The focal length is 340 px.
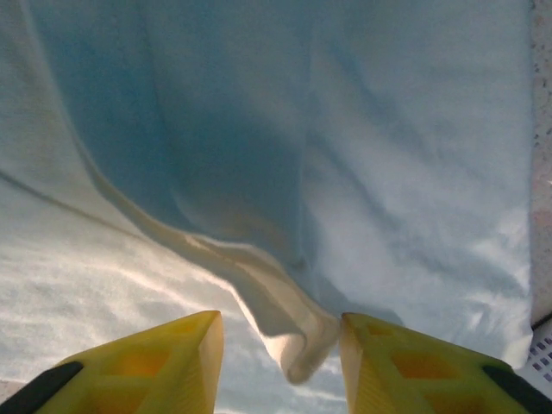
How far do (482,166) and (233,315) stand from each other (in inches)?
5.91

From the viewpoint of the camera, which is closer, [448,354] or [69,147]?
[448,354]

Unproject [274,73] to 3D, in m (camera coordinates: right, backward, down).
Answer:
(0.000, -0.104, -0.041)

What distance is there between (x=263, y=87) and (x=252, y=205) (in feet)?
0.135

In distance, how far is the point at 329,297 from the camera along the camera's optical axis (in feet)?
0.633

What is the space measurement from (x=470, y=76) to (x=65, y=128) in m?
0.147

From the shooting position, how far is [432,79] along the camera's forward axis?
0.129m

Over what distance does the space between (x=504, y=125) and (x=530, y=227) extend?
123 mm

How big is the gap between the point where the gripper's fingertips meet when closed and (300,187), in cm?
5.8

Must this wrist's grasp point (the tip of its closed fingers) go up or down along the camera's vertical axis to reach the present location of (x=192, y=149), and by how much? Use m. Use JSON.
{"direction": "up", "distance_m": 0.052}

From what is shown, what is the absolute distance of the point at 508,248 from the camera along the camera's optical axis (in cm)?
24.9

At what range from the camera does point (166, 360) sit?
7.0 centimetres

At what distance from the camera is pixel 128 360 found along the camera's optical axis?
0.227 feet

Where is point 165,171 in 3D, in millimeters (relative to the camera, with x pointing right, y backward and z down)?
(-35, -106, -11)

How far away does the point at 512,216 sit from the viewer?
0.728 ft

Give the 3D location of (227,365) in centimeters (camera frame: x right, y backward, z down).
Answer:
(-2.8, -19.2, 9.1)

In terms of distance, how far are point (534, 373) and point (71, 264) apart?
0.485 m

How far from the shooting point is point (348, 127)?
12.7cm

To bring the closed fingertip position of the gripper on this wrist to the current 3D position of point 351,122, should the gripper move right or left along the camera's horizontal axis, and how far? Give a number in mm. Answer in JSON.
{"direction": "right", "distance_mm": 27}

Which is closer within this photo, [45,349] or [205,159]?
[205,159]

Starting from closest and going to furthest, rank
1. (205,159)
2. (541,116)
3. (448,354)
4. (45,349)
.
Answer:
(448,354) < (205,159) < (45,349) < (541,116)

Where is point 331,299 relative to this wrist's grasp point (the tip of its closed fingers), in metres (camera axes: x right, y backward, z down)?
(0.031, -0.102, 0.020)

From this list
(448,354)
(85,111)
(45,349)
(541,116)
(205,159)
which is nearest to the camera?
(448,354)

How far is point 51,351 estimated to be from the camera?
0.135 meters

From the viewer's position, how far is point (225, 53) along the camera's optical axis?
0.313ft

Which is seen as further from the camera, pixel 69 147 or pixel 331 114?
pixel 331 114
